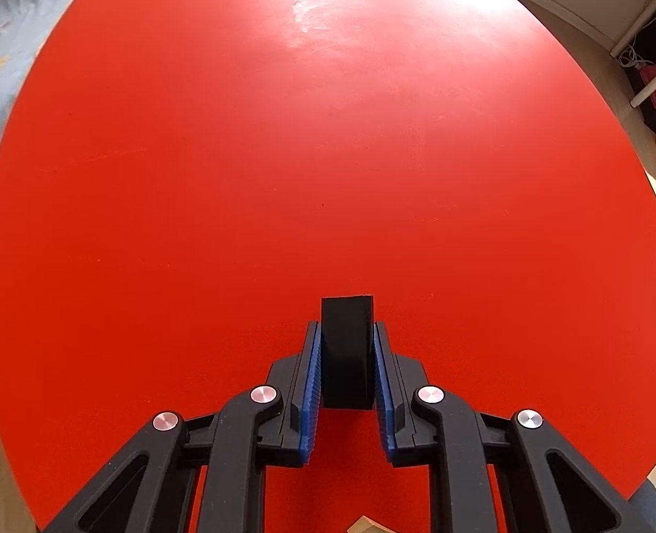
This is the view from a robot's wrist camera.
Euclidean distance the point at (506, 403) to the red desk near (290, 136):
167 millimetres
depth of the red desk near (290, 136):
152 millimetres
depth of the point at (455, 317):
133 millimetres
